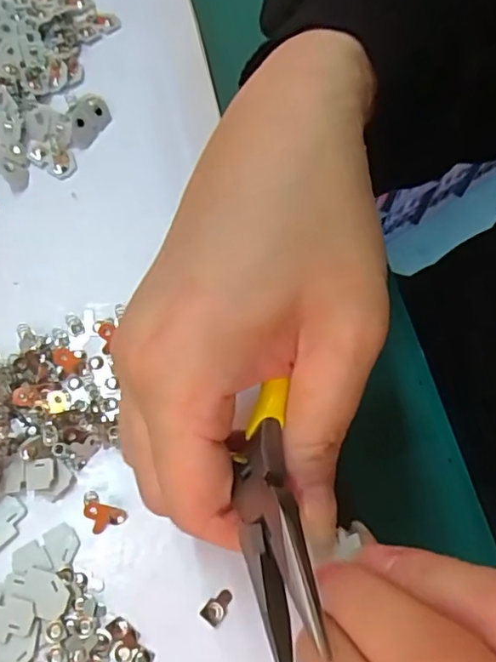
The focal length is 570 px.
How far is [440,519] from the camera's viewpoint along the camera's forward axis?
252 mm

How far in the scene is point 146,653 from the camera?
201mm

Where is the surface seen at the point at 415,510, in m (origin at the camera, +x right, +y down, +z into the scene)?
(0.075, 0.081, 0.256)

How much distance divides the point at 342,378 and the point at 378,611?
5.7 cm

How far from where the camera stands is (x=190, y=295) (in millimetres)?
143

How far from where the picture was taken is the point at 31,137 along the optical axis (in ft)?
1.004

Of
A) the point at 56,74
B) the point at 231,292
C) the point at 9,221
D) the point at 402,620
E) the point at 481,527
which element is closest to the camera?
the point at 402,620

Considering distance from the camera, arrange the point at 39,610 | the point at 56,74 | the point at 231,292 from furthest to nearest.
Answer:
the point at 56,74 > the point at 39,610 > the point at 231,292

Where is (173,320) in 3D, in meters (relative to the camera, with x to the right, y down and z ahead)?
(-0.019, -0.002, 0.142)

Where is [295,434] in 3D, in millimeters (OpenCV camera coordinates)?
(13, 28, 155)

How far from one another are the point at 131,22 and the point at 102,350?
213 millimetres

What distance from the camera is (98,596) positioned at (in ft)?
0.684

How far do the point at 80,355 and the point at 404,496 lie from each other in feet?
0.522

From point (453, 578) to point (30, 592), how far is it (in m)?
0.156

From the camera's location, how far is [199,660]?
0.655ft

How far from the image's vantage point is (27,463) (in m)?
0.223

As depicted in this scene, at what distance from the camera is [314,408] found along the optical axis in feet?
0.503

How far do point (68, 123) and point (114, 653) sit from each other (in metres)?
0.250

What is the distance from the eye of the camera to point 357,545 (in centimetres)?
15.6

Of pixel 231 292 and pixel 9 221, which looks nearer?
pixel 231 292

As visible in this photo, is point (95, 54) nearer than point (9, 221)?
No

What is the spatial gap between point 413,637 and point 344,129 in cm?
12.5
